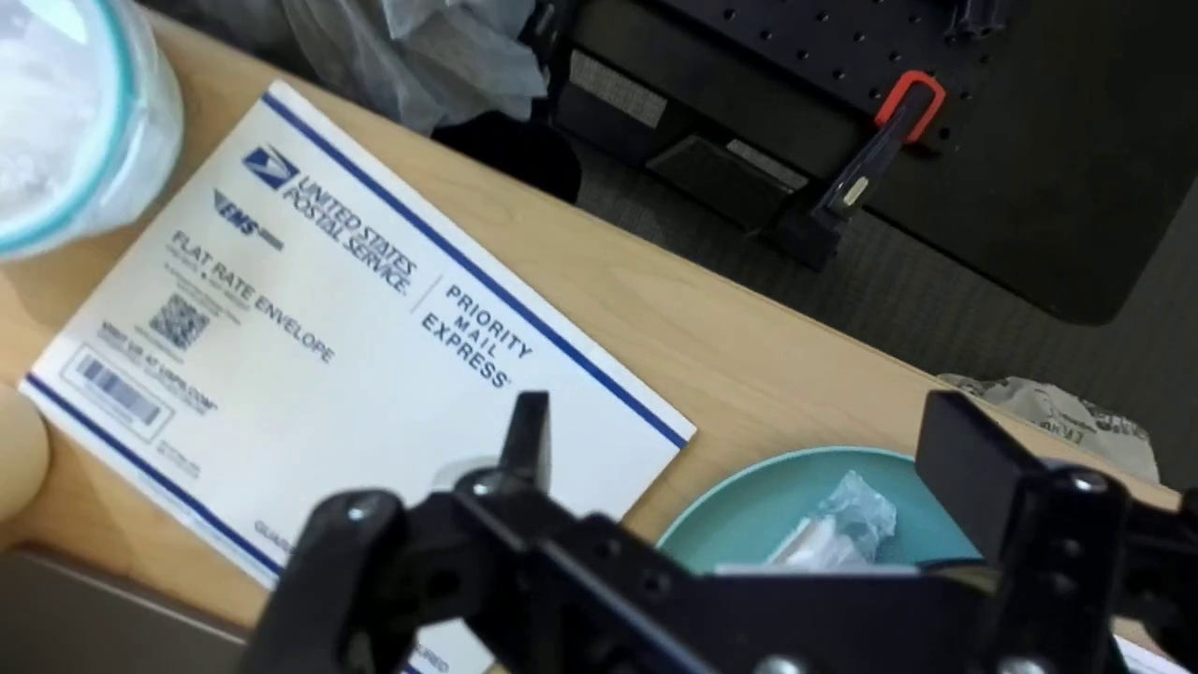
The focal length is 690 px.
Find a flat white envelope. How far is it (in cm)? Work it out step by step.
Pixel: (373, 364)
Opposite edges: (229, 559), (487, 252)
Size in the image = sqrt((487 - 229)**2 + (559 - 252)**2) = 401 px
Real size ~ 23.4 cm
Distance from the camera = focal length * real size / size in the image = 690 * 23.4 / 401 = 40.3 cm
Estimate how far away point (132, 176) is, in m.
0.34
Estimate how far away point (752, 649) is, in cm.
7.2
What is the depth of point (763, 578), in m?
0.10
